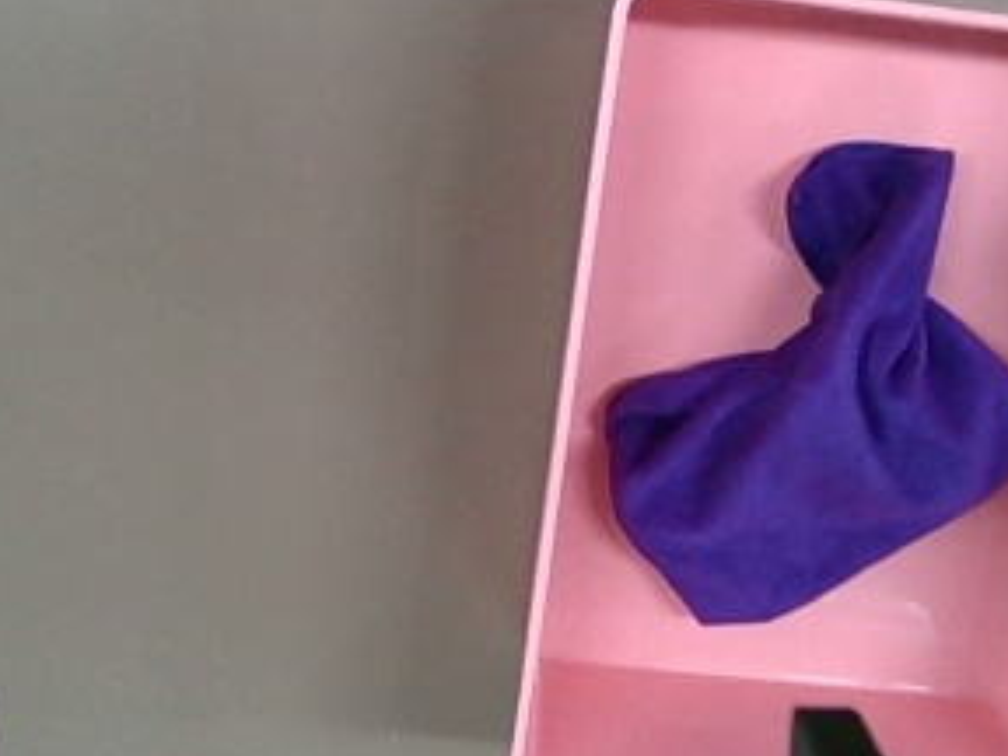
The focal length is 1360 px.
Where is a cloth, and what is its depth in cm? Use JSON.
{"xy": [785, 467], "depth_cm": 54.6}
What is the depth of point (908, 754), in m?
0.58
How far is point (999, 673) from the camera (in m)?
0.62
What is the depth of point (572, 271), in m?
0.57
